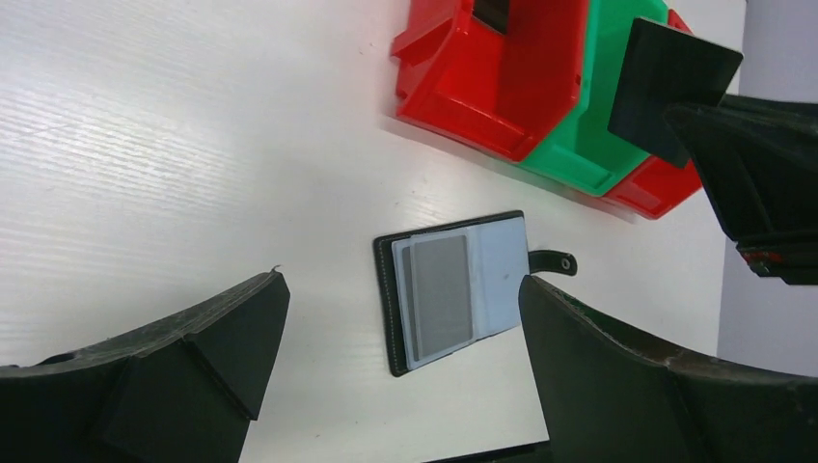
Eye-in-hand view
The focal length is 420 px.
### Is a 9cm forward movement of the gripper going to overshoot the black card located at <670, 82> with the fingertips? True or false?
false

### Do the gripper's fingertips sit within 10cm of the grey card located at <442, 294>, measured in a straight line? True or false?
false

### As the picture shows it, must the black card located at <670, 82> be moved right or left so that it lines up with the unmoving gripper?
left

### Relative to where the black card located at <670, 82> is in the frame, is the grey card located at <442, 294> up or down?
down

